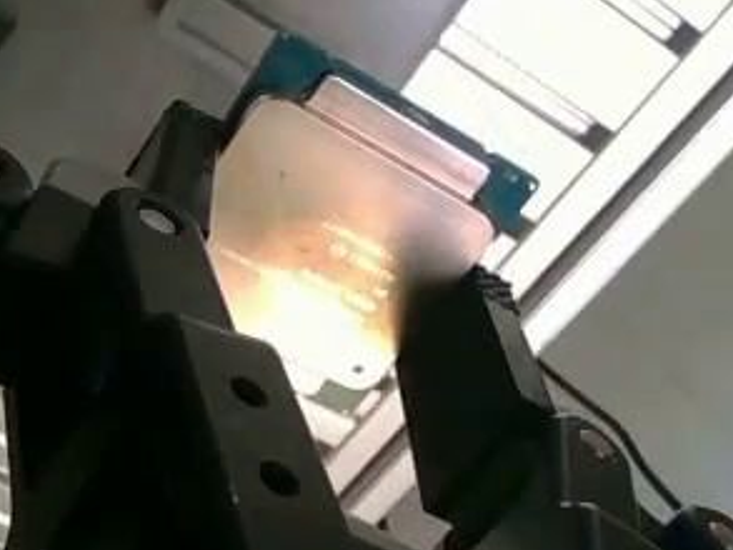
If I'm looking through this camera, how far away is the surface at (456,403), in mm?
132 mm
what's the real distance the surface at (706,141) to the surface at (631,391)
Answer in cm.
119.8 cm
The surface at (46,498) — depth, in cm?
9.0 cm
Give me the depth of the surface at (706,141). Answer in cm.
32.7 cm
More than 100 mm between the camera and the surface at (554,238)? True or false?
True
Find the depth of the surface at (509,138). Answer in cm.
32.4 cm
